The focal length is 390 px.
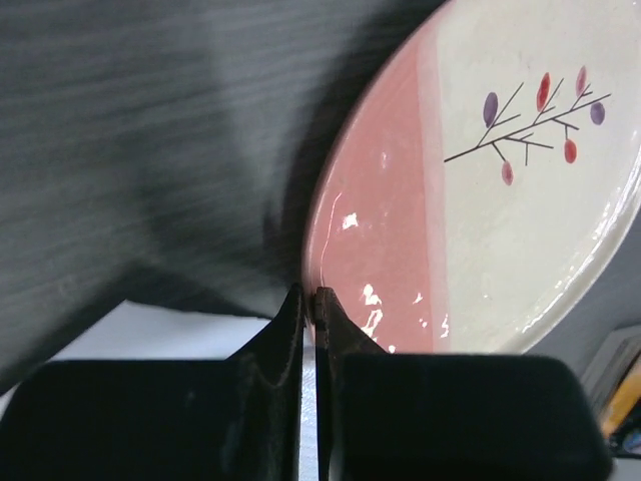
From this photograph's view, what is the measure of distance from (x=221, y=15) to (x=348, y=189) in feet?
0.220

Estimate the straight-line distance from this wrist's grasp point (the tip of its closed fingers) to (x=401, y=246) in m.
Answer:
0.044

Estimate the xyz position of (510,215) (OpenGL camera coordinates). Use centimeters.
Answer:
(9.1, 1.3, -18.9)

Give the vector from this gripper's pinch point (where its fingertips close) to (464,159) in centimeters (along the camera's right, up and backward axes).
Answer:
(6.2, 5.2, -1.1)

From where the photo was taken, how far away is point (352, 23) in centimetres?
11.8

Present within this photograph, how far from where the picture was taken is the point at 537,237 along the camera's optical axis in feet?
0.680

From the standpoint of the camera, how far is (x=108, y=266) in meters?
0.121

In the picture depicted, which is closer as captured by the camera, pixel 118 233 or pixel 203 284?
pixel 118 233

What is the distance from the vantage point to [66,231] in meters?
0.111

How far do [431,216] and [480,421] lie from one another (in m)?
0.142

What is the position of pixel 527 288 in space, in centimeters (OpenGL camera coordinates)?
(11.9, -2.6, -22.6)

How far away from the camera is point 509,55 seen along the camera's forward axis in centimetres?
14.5

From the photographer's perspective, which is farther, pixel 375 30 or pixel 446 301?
pixel 446 301

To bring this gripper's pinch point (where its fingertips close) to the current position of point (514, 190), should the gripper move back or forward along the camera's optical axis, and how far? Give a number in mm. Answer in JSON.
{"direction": "forward", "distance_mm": 33}

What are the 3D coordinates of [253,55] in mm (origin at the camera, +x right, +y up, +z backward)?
(-19, 53, -111)

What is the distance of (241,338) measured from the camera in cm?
15.0

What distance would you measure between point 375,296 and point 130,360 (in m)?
0.144

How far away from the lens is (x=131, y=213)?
117mm

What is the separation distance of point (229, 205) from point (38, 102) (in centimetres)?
5.6

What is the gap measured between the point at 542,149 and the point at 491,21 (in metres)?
0.069

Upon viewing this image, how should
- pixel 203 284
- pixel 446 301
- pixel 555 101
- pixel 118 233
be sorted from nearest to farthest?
pixel 118 233 < pixel 203 284 < pixel 555 101 < pixel 446 301

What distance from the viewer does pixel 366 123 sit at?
13.4 cm

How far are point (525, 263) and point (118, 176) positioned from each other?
19.9cm

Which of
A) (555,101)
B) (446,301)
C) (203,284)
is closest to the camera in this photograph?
(203,284)

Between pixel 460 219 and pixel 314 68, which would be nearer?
pixel 314 68

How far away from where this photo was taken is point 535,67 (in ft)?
0.503

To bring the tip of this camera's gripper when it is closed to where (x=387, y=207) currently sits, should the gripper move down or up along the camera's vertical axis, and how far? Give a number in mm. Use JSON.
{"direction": "up", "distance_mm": 32}
